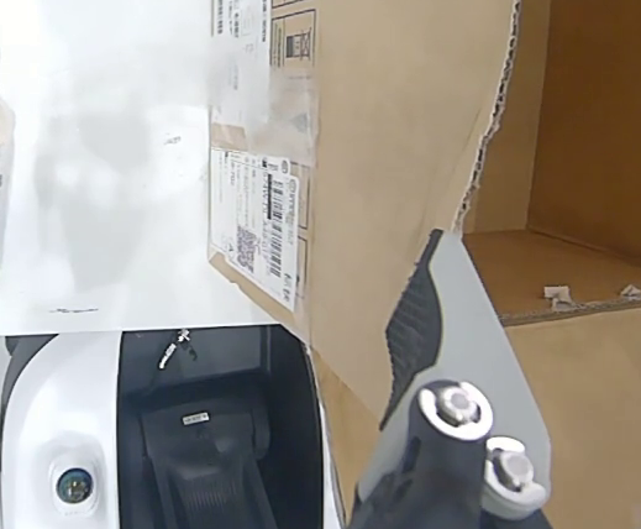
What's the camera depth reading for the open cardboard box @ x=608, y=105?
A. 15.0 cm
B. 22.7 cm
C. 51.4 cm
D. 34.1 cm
C
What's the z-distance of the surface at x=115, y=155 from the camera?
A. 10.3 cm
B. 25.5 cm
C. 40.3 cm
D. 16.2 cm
C
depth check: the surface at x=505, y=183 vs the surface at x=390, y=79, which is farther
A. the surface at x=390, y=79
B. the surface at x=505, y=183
B
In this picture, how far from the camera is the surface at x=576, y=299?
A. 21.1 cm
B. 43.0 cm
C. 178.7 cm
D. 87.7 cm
B
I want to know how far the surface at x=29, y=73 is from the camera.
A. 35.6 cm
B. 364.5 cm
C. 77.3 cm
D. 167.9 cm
A
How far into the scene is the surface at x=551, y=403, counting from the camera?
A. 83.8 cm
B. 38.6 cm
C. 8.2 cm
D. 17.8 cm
B
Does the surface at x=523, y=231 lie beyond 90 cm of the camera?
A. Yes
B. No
B
